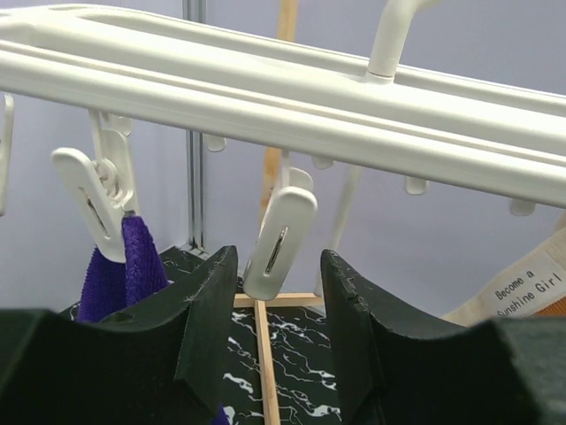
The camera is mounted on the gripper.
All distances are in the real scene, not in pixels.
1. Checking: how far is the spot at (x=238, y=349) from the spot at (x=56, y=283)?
33.5 centimeters
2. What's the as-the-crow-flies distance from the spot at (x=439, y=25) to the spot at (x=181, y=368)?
55.8 centimeters
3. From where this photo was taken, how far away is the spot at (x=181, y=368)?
6.7 centimeters
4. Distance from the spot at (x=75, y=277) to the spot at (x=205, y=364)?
64.5 centimeters
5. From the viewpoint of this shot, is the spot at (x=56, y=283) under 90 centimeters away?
Yes
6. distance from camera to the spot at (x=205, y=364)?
8.8 centimeters
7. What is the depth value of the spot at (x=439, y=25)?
47.6 centimeters
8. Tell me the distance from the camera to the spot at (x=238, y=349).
57.8 centimeters
